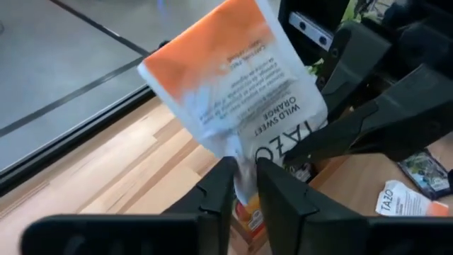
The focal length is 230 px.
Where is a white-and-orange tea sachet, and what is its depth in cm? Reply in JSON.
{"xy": [237, 99], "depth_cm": 10.3}
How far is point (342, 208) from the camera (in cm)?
6.2
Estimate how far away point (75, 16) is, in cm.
249.4
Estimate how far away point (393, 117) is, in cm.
10.9
